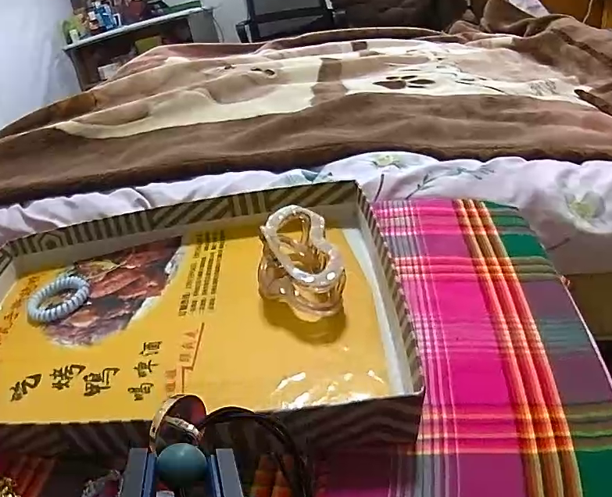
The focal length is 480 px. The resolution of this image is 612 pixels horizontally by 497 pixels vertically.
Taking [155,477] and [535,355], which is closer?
[155,477]

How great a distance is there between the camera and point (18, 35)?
1875 mm

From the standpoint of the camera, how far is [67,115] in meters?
1.01

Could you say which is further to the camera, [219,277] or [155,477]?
[219,277]

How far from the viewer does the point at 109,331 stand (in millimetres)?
304

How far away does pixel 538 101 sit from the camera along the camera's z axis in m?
0.90

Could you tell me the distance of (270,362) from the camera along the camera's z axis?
0.27 meters

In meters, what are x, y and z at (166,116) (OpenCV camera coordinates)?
(-0.271, -0.278, 0.940)

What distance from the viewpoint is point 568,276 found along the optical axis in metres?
0.58

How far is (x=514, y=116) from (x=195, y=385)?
0.80 metres

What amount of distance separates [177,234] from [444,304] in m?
0.23

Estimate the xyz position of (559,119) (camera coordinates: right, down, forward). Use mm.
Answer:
(483, -255, 791)

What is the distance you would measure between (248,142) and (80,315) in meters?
0.49

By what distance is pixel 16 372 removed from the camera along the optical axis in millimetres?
276

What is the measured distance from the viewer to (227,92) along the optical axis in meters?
1.04

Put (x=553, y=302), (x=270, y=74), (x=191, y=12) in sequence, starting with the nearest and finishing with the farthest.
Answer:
(x=553, y=302), (x=270, y=74), (x=191, y=12)

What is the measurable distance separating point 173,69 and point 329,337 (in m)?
1.14

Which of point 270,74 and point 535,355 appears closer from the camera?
point 535,355

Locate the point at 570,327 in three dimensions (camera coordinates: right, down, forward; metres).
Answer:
(0.172, 0.039, 0.273)

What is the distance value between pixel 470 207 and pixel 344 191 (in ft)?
0.38

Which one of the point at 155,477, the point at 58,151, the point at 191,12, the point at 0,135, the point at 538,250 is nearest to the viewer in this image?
the point at 155,477

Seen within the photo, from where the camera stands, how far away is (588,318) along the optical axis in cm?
61.6

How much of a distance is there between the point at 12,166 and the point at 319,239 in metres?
0.73
